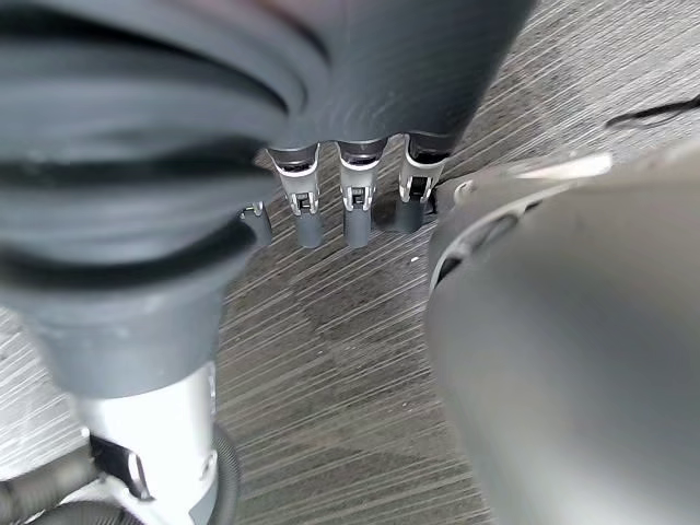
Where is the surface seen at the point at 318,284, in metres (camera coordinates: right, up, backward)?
(-0.027, -0.009, -0.637)

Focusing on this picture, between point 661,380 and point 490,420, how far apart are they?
0.052m

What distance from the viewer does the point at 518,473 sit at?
0.351 ft

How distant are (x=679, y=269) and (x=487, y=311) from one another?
0.062 metres

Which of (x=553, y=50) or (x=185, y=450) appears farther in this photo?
(x=553, y=50)

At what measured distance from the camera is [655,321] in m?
0.093

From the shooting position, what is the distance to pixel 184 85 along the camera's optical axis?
0.156ft

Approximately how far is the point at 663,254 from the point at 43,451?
116.5cm

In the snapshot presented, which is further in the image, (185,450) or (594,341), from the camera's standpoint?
(594,341)

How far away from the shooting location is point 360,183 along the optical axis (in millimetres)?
236

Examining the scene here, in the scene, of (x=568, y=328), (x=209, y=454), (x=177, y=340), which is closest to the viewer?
(x=177, y=340)

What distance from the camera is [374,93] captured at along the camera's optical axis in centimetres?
8.5

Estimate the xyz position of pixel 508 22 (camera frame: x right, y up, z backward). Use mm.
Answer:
(37, 55, -73)

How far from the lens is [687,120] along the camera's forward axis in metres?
0.488

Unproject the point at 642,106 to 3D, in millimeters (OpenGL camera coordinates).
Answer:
(449, 252, -498)

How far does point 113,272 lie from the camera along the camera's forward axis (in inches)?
2.03

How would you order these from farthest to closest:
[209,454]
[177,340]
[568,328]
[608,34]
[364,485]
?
[364,485] → [608,34] → [568,328] → [209,454] → [177,340]

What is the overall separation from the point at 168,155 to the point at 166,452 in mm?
62

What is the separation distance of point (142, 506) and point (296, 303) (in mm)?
580

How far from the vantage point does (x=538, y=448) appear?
0.337ft

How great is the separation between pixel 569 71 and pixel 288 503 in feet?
3.151

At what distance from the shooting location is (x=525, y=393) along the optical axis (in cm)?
11.4

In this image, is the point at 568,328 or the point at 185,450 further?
the point at 568,328
